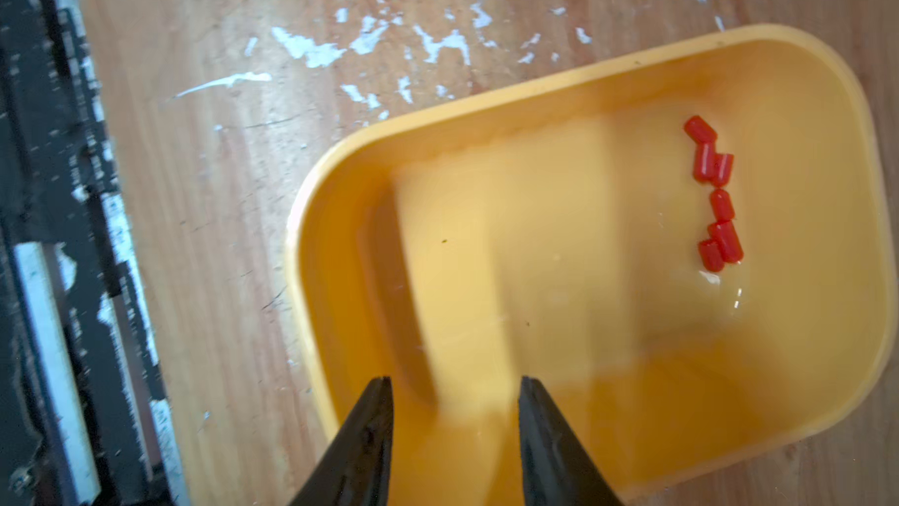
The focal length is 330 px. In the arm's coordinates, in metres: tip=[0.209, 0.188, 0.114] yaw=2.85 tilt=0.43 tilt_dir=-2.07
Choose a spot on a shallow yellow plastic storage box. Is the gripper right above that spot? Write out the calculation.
Shallow yellow plastic storage box: pixel (498, 225)
Spot straight below the gripper: (451, 299)
Gap right in the image ≈ 0.027 m
Gap up in the image ≈ 0.041 m
Image right, in the arm's axes = (cos(yaw), sin(yaw)) = (cos(2.85), sin(2.85)) = (-0.958, 0.287)
Image up, in the arm's axes = (-sin(yaw), cos(yaw)) = (-0.287, -0.958)
Move = gap right × image right + gap up × image up = 0.027 × (-0.958, 0.287) + 0.041 × (-0.287, -0.958) = (-0.038, -0.032) m
New position = tip + move = (0.209, 0.188) + (-0.038, -0.032) = (0.171, 0.156) m
Distance to move = √((-0.038)² + (-0.032)²) = 0.050 m
Lined up (within 0.02 m)? 0.050 ≥ 0.02, so no
